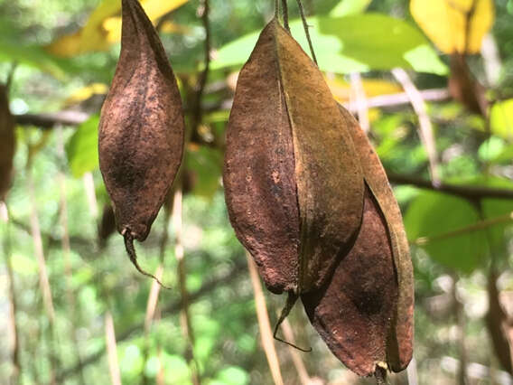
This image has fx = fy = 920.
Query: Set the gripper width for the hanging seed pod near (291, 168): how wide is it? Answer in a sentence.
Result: My estimate is 19 mm.
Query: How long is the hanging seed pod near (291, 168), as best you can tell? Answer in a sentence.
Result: It comes to about 42 mm.
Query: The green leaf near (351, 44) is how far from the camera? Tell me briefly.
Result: Looks like 203 mm.
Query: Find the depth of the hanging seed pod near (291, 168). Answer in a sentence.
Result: That's 129 mm.
